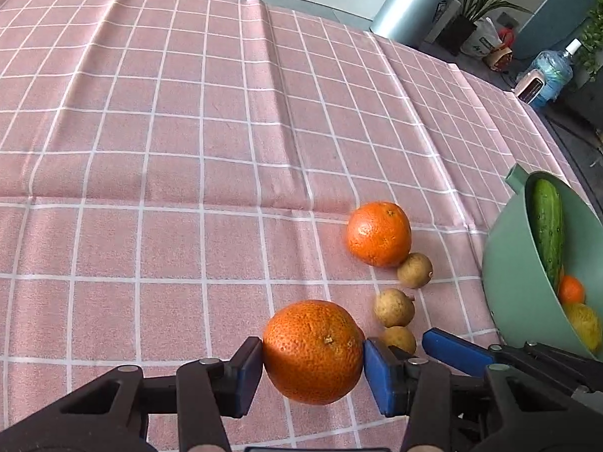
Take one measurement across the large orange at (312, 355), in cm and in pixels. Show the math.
Real span ≈ 4.3 cm
Edge pixels: (311, 300), (314, 404)
Apparent span = √((314 - 311)² + (404 - 300)²) = 104 px
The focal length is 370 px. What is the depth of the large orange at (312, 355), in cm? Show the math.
Distance = focal length · real span / apparent span = 370 · 4.3 / 104 = 15.3 cm
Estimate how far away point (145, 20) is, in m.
0.302
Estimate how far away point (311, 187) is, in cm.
26.8
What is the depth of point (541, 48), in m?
2.057
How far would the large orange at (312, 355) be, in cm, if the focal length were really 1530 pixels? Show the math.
Distance = focal length · real span / apparent span = 1530 · 4.3 / 104 = 63.3 cm
